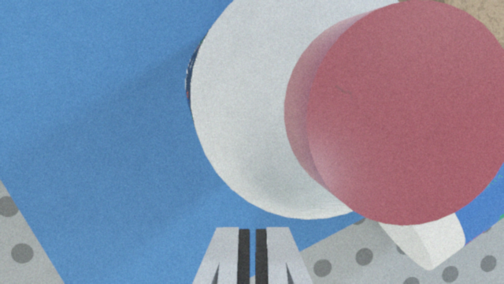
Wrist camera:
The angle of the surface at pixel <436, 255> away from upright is 61°.
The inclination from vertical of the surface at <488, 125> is 90°.
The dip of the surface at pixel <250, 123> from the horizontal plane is 62°.
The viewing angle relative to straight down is 12°.
